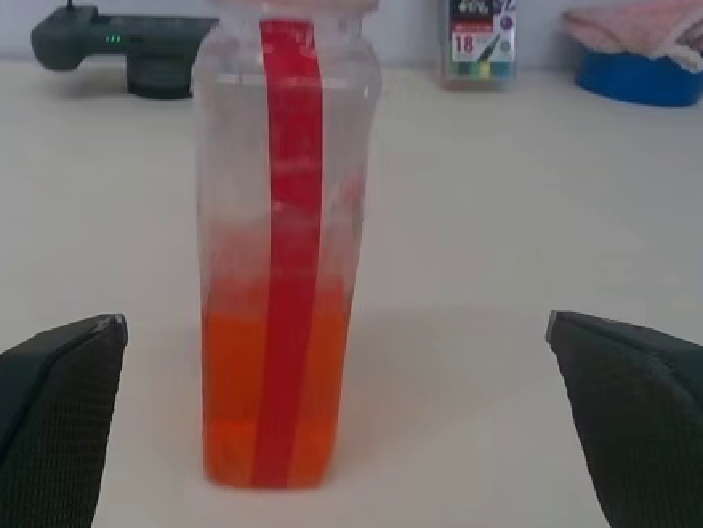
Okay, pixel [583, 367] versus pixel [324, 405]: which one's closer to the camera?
Pixel [583, 367]
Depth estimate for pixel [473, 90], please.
0.65m
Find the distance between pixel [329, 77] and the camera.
0.15m
